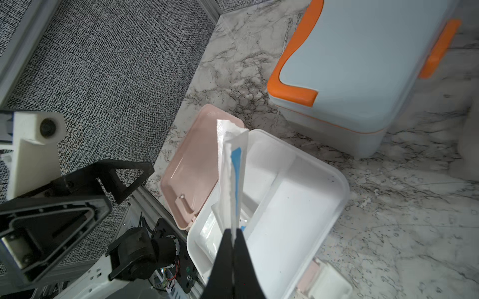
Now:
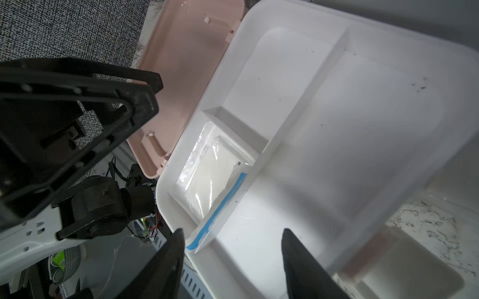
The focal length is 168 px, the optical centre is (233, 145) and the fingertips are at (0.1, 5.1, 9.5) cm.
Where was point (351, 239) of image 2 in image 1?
[303, 268]
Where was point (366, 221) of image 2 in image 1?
[310, 257]
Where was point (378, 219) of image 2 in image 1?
[313, 254]
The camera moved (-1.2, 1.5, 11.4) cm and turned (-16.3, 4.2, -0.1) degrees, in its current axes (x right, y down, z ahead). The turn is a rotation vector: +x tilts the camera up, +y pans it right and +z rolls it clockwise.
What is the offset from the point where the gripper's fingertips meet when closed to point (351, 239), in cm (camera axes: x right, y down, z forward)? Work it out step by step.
In image 1: (303, 268)
Lens distortion: small
Without the rotation = (303, 268) rotated by (16.3, -4.2, 0.1) degrees = (280, 204)
Shift in x = 280 - 351 = -71 px
Pixels from centre = 280 - 233 = 47 px
Depth = (focal length · move right - pixels from centre · move ahead) / shift = (168 · (-1.2) - 47 · 11.4) / (-71) = (-201.6 - 535.8) / (-71) = -737.4 / (-71) = 10.4 cm
Right of the camera ≈ 7.3 cm
Down from the camera ≈ 5.5 cm
From the fingertips = (right, down, depth) - fingertips = (7.3, 5.5, 10.4) - (0.1, 5.1, 9.5) = (7.2, 0.4, 0.9) cm
Would the fingertips close on that exact spot? no
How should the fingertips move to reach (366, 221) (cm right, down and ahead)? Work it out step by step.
In image 1: (310, 257)
Lens distortion: small
Without the rotation = (310, 257) rotated by (16.3, -4.2, 0.1) degrees = (287, 196)
Shift in x = 287 - 366 = -79 px
Pixels from centre = 287 - 233 = 54 px
Depth = (focal length · move right - pixels from centre · move ahead) / shift = (168 · (-1.2) - 54 · 11.4) / (-79) = (-201.6 - 615.6) / (-79) = -817.2 / (-79) = 10.3 cm
Right of the camera ≈ 8.2 cm
Down from the camera ≈ 4.5 cm
From the fingertips = (right, down, depth) - fingertips = (8.2, 4.5, 10.3) - (0.1, 5.1, 9.5) = (8.1, -0.6, 0.8) cm
Would the fingertips close on that exact spot? no
